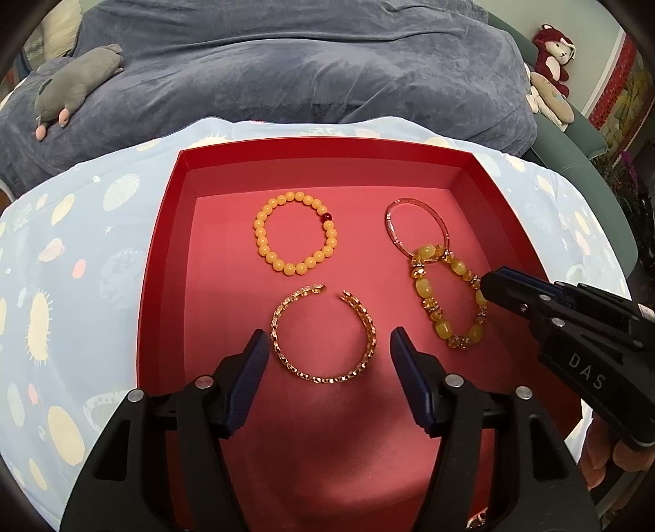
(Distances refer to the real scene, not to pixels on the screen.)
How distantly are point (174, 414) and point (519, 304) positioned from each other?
0.536ft

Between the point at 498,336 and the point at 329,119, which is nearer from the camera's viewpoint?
the point at 498,336

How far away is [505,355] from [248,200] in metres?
0.230

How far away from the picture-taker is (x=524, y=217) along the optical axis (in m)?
0.235

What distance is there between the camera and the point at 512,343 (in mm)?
151

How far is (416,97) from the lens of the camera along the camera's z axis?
0.593 meters

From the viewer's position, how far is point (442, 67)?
2.064 ft

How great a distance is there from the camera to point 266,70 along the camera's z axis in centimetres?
48.2

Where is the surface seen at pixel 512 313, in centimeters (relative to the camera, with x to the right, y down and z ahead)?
(14.6, 3.8, 15.8)

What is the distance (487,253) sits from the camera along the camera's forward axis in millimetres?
185

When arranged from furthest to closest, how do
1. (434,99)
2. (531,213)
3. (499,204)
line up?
(434,99), (531,213), (499,204)

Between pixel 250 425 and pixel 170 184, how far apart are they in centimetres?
14.4

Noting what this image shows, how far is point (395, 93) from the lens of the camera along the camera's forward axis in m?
0.575

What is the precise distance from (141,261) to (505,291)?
9.37 inches

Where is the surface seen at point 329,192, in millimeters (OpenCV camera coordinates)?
(1, -59, 195)

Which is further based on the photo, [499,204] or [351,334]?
[499,204]

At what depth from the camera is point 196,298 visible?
0.460 ft

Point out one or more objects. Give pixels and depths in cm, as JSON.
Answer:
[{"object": "gold cuff", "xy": [324, 334], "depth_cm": 14.2}, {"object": "red tray", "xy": [463, 172], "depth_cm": 19.8}]
